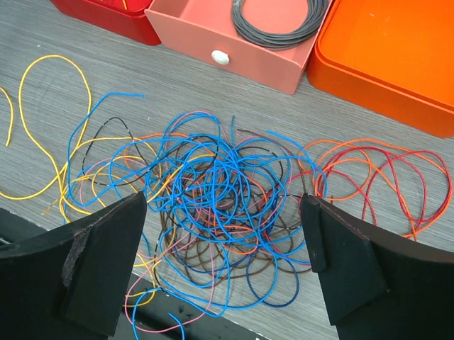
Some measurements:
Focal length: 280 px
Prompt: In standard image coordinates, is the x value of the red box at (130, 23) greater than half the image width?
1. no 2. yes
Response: 1

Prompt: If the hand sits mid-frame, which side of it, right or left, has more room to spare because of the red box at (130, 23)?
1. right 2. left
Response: 1

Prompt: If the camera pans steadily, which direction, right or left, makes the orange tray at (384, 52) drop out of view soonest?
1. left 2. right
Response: 1

